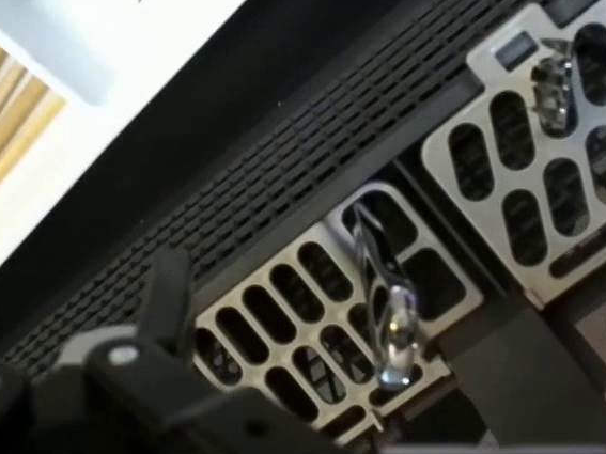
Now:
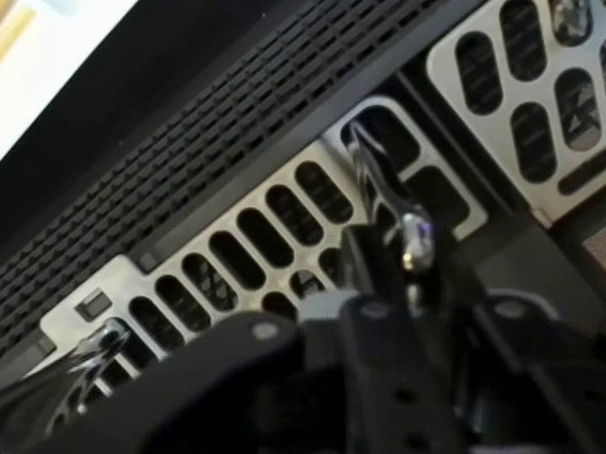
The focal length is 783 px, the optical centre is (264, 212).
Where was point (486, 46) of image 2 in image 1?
[481, 136]
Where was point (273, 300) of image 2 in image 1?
[276, 375]
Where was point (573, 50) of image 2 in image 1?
[560, 142]
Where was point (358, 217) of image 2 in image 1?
[357, 297]
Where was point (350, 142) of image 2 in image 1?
[352, 224]
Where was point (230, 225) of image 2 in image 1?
[236, 302]
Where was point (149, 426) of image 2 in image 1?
on the gripper
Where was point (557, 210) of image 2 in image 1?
[549, 293]
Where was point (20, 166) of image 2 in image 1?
[47, 242]
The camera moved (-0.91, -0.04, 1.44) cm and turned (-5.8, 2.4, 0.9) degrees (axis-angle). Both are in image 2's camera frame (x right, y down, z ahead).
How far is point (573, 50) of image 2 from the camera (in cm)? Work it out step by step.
In image 1: (560, 142)
Lens distortion: small
Without the rotation = (560, 142) rotated by (5.8, -2.4, -0.9) degrees = (525, 58)
Shift in x = 525 - 573 = -48 px
Pixels from centre = 525 - 264 = 261 px
Depth = (focal length * move right - pixels from centre * move ahead) / shift = (783 * (-0.91) - 261 * 1.44) / (-48) = (-712.53 - 375.84) / (-48) = -1088.37 / (-48) = 22.7 cm
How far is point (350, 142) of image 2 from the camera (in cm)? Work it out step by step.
In image 1: (352, 224)
Lens distortion: small
Without the rotation = (352, 224) rotated by (5.8, -2.4, -0.9) degrees = (319, 144)
Shift in x = 319 - 350 = -31 px
Pixels from centre = 319 - 264 = 55 px
Depth = (focal length * move right - pixels from centre * move ahead) / shift = (783 * (-0.91) - 55 * 1.44) / (-31) = (-712.53 - 79.2) / (-31) = -791.73 / (-31) = 25.5 cm
